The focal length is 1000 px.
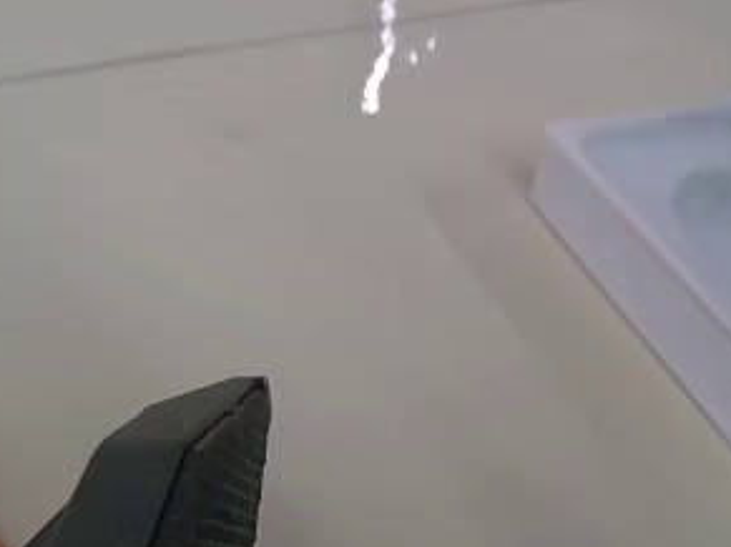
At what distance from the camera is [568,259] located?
0.24m

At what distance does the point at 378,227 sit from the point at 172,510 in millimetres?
171

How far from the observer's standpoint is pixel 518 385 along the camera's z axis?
0.21 m

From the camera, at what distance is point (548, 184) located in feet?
0.81

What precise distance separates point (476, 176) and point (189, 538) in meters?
0.20

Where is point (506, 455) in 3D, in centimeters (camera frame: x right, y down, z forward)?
(2.8, 3.6, 19.1)

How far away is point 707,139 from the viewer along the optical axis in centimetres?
28.1

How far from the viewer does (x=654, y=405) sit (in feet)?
0.68

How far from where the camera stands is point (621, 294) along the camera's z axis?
0.23 metres

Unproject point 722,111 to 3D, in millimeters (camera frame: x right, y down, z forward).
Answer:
(100, -45, 276)

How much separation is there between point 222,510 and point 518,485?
0.368ft

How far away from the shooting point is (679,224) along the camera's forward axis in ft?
0.82

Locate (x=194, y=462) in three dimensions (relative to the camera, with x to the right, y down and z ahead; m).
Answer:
(-0.013, 0.015, 0.077)

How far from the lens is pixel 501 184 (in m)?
0.26

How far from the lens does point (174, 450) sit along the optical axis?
3.03 inches

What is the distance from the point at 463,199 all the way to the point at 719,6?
0.538ft
